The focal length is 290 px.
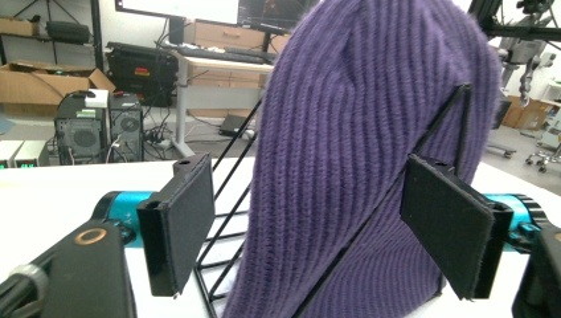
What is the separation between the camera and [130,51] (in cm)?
235.0

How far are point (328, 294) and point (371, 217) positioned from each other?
0.242 ft

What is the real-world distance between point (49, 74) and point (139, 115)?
1.197 meters

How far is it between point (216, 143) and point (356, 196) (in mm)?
2078

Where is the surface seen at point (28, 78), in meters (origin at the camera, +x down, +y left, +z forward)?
(-0.523, 1.651, 1.864)

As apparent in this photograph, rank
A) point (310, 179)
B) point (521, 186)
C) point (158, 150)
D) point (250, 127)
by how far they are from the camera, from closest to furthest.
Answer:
point (310, 179), point (521, 186), point (158, 150), point (250, 127)

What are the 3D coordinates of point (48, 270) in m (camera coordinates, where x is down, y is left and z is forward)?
(0.022, 0.045, 0.055)

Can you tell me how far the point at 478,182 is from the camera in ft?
1.730

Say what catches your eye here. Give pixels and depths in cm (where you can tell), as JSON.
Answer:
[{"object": "purple knitted hat", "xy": [357, 153], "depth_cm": 12.9}, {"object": "black wire stand", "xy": [228, 219]}]

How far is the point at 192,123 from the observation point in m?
2.434

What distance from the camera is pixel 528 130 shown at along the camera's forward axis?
172.84 inches

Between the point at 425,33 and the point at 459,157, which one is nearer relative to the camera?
the point at 425,33

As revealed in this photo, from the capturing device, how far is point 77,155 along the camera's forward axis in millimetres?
1249

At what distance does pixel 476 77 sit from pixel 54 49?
3229mm

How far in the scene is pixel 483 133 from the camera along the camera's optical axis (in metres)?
0.181

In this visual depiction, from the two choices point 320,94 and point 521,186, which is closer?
point 320,94

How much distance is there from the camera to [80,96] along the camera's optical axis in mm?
1382

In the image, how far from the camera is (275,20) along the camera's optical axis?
5.961ft
